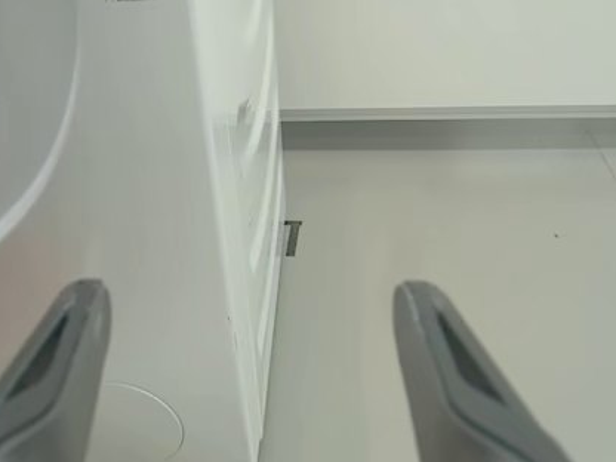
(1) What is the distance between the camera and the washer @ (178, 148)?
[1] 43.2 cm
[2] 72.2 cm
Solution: [1]
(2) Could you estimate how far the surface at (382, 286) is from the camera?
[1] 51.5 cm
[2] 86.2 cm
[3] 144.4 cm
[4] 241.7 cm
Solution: [2]
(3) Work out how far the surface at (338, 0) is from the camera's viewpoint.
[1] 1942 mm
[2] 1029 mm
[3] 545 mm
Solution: [2]
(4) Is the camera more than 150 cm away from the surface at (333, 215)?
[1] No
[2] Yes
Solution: [1]
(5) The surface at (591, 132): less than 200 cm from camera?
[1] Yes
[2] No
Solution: [1]
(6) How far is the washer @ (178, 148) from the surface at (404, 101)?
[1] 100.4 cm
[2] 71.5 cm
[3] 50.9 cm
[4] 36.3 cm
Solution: [2]
